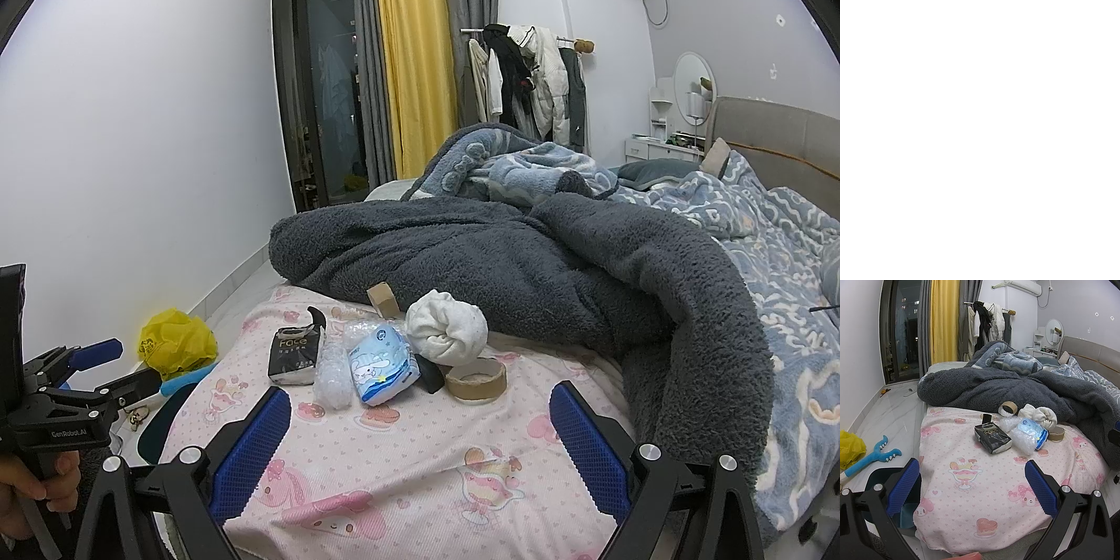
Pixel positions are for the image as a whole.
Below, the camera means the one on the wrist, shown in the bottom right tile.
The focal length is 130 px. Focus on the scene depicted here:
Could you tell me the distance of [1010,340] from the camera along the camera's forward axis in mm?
1823

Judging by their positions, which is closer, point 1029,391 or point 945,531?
point 945,531

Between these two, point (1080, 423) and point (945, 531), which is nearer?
point (945, 531)

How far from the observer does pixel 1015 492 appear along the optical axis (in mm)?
183

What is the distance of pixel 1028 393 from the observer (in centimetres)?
38.9

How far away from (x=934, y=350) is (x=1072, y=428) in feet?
6.430

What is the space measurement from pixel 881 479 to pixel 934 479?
35.2 centimetres

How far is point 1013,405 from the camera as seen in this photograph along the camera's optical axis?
340 millimetres

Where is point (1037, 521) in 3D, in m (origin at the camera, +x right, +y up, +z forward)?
(0.090, -0.151, 0.142)

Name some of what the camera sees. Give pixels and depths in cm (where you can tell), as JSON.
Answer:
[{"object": "yellow plastic bag", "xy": [846, 449]}, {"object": "blue tissue pack", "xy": [1033, 432], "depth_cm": 28.9}, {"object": "black tissue pack", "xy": [992, 438], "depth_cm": 25.6}, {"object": "pink sheet", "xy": [972, 474], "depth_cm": 21.0}, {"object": "white sock ball", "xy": [1042, 415], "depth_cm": 30.1}, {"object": "blue toy", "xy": [871, 458], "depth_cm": 64.0}]

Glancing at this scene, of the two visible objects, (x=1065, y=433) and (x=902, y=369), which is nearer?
(x=1065, y=433)

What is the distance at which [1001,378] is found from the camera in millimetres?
464

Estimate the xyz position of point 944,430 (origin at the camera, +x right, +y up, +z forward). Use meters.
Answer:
(-0.085, -0.026, 0.310)

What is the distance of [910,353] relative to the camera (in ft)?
6.190

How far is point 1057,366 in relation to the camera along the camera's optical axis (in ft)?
4.333

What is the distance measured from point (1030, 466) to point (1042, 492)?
2.7 centimetres

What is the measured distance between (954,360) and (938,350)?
0.302 m

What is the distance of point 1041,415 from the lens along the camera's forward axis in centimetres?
30.0
